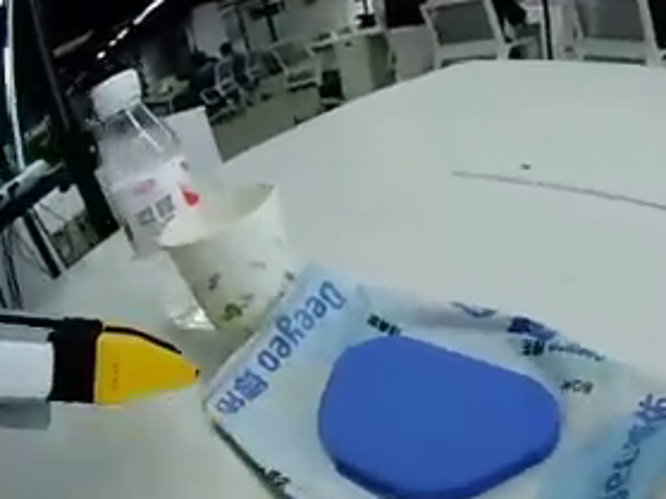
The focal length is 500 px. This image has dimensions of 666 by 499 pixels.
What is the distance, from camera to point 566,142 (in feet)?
1.470

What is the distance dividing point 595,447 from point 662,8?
2.617 metres

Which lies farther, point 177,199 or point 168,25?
point 168,25

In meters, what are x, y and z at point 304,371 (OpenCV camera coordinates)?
(-0.015, 0.059, 0.248)

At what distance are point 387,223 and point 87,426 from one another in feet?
0.860

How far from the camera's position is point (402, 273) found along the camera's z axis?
313 millimetres

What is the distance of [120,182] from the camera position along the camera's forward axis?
30.1 centimetres

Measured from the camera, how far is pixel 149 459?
244mm

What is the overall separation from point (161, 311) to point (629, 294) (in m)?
0.338

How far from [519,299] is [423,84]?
2.405 feet

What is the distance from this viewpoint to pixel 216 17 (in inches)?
214.21

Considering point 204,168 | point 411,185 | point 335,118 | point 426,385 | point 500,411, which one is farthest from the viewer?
point 204,168

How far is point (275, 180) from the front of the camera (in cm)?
59.7

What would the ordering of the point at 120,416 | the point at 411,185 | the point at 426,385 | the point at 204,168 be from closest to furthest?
the point at 426,385 → the point at 120,416 → the point at 411,185 → the point at 204,168

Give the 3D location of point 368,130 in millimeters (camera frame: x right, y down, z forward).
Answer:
(40, -163, 678)

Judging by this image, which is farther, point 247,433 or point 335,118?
point 335,118

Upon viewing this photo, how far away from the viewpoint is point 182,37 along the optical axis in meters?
5.454

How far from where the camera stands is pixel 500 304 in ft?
0.832

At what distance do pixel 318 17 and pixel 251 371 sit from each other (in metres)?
5.831

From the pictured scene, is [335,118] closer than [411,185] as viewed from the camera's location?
No

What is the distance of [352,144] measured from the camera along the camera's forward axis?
632mm

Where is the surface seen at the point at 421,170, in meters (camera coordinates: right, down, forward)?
(0.080, -0.075, 0.473)
